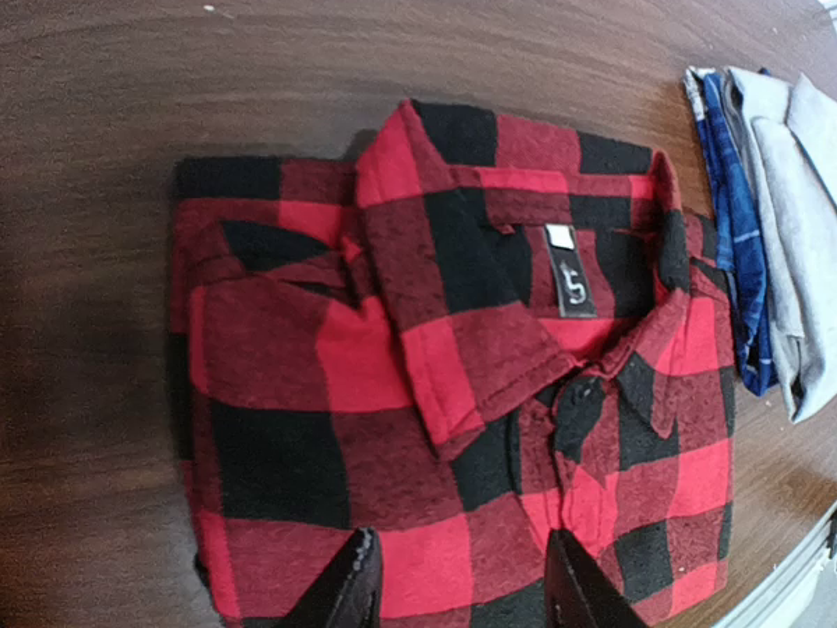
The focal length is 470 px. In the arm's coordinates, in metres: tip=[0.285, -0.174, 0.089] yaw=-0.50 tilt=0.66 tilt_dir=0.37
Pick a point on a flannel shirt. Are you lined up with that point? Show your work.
Flannel shirt: pixel (740, 237)
Spot straight below the gripper: (404, 498)
Error right in the picture ≈ 0.225 m
Error up in the picture ≈ 0.107 m
Picture right, in the arm's axes = (cos(yaw), sin(yaw)) = (cos(-0.50), sin(-0.50)) = (0.878, -0.479)
Picture up, in the arm's axes = (-sin(yaw), cos(yaw)) = (0.479, 0.878)
Move = error right × picture right + error up × picture up = 0.225 × (0.878, -0.479) + 0.107 × (0.479, 0.878) = (0.249, -0.014) m
New position = tip + move = (0.285, -0.174) + (0.249, -0.014) = (0.534, -0.188) m
Distance to move = √(0.249² + (-0.014)²) = 0.249 m
Lined up (within 0.02 m)? 0.249 ≥ 0.02, so no
